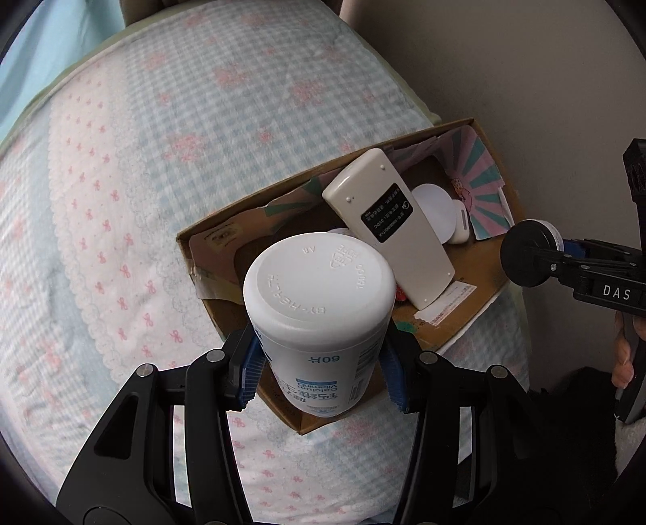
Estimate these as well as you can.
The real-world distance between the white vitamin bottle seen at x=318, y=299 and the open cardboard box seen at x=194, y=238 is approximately 125 millimetres.
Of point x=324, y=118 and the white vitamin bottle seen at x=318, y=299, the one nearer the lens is the white vitamin bottle seen at x=318, y=299.
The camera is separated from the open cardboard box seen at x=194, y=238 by 158 millimetres.
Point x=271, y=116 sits 273 millimetres from the camera.
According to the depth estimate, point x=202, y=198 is 246 millimetres from the camera.
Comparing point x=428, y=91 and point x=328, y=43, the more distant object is point x=428, y=91.
